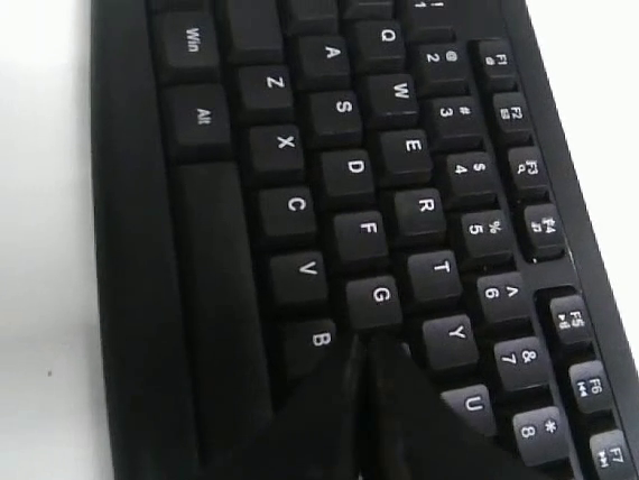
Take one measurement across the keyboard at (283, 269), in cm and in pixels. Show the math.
Real size ≈ 14.7 cm
Opposite edges: (98, 269), (603, 269)
Size in the image = 603 - 98 = 505 px
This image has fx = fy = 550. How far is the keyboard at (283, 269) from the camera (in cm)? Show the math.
Depth = focal length * real size / size in the image = 550 * 14.7 / 505 = 16.0 cm
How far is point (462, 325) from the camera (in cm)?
15.5
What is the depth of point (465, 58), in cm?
18.1
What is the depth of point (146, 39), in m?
0.162
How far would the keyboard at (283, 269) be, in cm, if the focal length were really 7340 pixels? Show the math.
Depth = focal length * real size / size in the image = 7340 * 14.7 / 505 = 213.7 cm
